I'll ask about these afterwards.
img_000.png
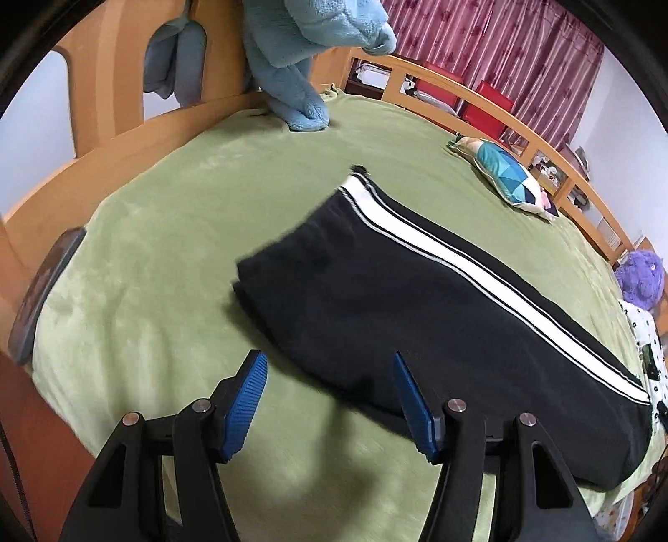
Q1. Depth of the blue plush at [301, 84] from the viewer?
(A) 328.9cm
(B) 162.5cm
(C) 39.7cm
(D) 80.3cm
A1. (C)

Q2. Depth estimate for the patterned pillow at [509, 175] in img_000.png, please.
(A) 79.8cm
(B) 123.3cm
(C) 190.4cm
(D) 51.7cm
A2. (D)

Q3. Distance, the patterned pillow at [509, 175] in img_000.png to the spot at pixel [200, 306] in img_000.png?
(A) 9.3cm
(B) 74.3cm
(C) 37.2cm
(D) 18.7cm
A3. (B)

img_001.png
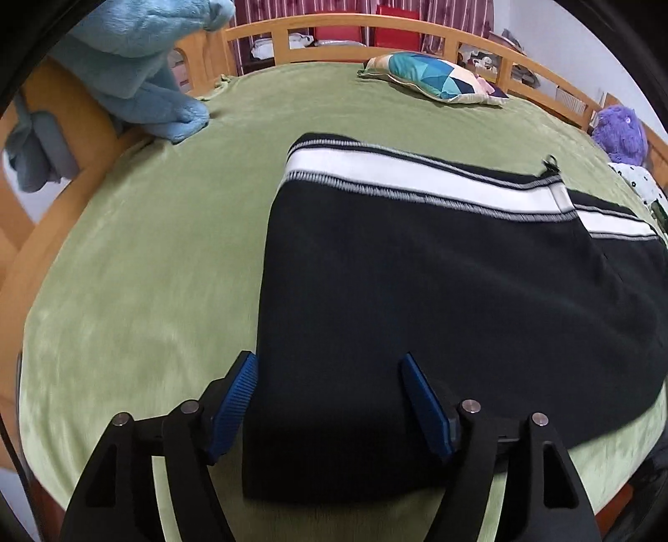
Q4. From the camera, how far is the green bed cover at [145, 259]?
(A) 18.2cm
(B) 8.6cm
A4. (A)

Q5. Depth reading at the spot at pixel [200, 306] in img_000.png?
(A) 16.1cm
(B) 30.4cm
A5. (A)

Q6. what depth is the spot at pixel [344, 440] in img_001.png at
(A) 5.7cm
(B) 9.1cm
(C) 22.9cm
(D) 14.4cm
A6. (B)

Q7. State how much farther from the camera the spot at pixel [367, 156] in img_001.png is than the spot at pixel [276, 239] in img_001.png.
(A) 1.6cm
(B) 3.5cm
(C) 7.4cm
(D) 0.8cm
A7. (B)

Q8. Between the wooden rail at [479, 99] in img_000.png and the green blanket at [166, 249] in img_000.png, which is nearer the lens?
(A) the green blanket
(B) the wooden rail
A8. (A)

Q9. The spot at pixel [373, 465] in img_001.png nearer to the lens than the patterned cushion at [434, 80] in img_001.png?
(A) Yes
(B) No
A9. (A)

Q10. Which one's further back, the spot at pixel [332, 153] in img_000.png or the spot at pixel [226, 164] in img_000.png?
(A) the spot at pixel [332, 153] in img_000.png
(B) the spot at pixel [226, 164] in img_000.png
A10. (A)

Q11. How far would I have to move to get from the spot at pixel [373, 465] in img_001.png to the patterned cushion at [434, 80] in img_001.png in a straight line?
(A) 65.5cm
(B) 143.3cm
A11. (A)

